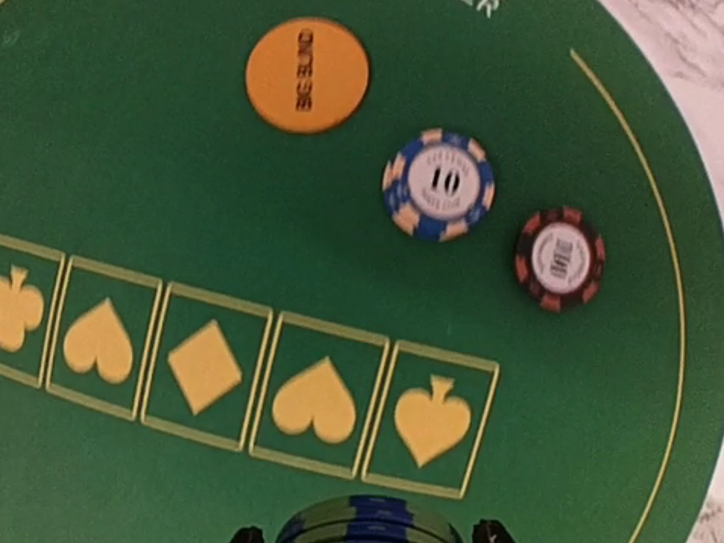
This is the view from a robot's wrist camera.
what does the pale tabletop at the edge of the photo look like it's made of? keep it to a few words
white marble or marble-look
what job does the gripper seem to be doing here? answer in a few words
handling poker chips
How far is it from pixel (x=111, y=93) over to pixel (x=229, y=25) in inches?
about 2.3 inches
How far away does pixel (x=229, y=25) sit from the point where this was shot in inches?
about 7.9 inches
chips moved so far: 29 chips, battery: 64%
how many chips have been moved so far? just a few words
29 chips
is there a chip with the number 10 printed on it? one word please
yes
